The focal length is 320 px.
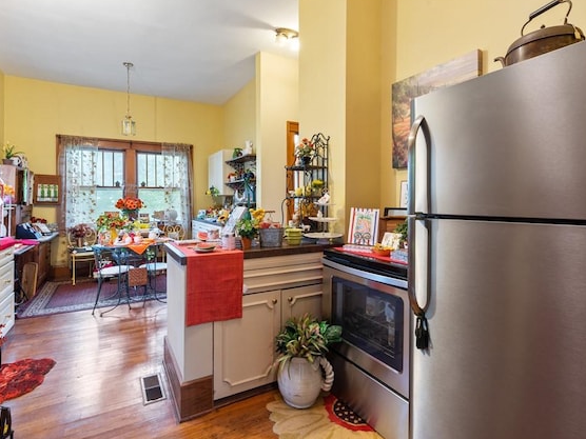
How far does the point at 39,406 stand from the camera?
2032mm

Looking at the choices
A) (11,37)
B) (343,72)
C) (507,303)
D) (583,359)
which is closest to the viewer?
(583,359)

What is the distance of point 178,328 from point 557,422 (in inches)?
72.6

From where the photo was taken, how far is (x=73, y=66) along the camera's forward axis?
4.63 metres

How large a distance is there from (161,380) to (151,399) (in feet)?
0.75

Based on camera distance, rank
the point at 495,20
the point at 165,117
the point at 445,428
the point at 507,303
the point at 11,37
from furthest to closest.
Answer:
the point at 165,117 > the point at 11,37 > the point at 495,20 > the point at 445,428 > the point at 507,303

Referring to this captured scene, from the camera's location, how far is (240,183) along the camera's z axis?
5461 mm

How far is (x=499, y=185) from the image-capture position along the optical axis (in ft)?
3.50

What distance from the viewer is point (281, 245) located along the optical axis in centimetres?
229

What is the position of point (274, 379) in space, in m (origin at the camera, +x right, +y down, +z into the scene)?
(-0.13, 1.10, 2.22)

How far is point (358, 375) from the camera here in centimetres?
197

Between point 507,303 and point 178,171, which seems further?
point 178,171

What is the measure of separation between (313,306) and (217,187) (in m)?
4.08

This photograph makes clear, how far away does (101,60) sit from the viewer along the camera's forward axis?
4.42 metres

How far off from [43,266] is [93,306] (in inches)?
67.3

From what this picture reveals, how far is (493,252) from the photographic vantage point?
3.54ft

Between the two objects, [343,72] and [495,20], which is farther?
[343,72]

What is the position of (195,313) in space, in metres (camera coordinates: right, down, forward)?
(-0.57, 0.55, 1.88)

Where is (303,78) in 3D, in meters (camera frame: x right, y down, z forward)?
(0.09, -1.29, 2.94)

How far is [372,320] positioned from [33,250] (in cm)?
472

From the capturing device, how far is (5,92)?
16.3ft

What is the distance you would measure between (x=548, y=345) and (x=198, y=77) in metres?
5.36

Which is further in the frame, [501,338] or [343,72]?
[343,72]
